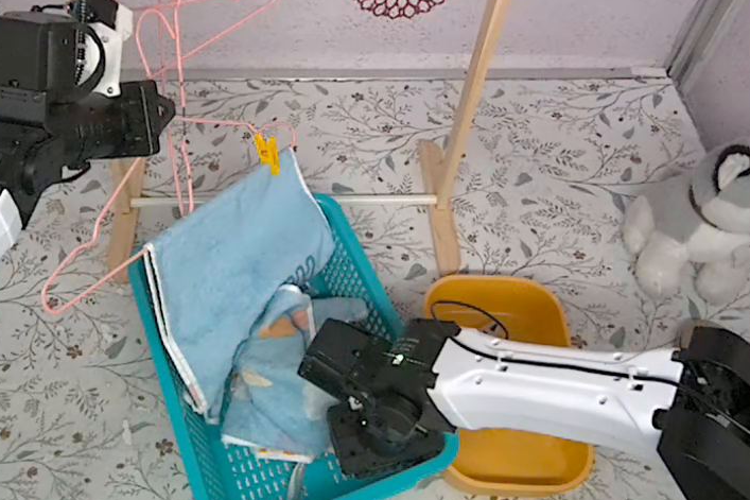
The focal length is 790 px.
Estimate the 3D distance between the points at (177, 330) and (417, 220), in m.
0.402
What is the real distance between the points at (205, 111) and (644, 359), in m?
0.788
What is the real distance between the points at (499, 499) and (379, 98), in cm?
59.1
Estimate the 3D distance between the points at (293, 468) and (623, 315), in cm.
45.6
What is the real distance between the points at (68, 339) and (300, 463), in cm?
31.8
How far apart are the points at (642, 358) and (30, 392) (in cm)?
67.4
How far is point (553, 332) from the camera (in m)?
0.909
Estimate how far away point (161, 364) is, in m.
0.820
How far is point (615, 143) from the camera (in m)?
1.156
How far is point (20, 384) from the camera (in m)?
0.922
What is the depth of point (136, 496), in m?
0.841
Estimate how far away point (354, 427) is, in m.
0.770
